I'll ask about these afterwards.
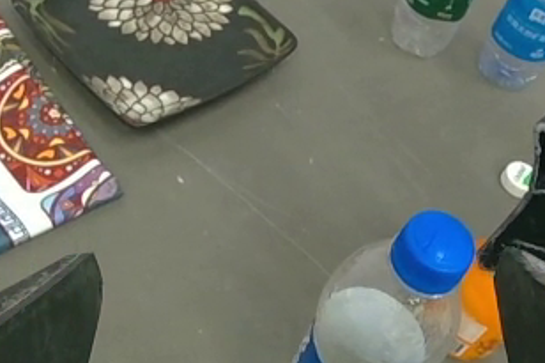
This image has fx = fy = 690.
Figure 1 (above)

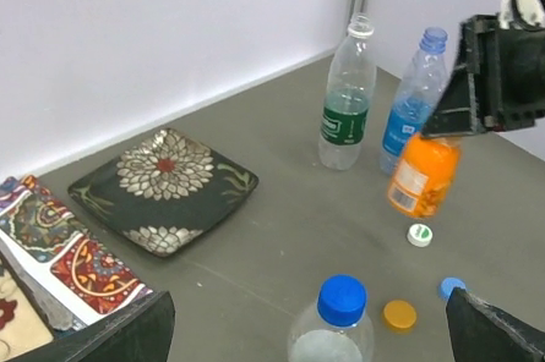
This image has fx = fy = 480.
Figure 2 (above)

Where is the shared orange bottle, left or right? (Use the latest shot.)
Right.

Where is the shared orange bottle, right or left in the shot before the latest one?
Right.

